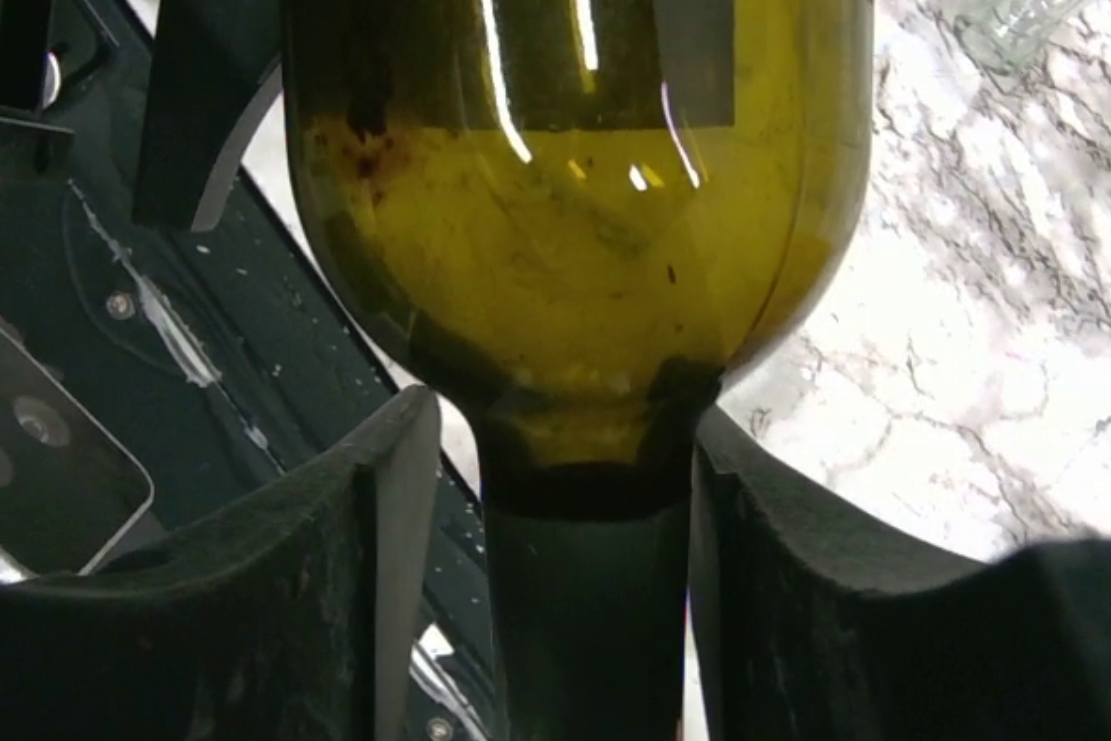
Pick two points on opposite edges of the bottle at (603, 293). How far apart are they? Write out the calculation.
Real size ≈ 6.1 cm
Edge pixels: (335, 293), (816, 293)
Apparent size = 816 - 335 = 481 px
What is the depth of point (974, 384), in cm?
34.9
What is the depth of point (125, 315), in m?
0.352
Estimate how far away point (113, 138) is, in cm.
34.0
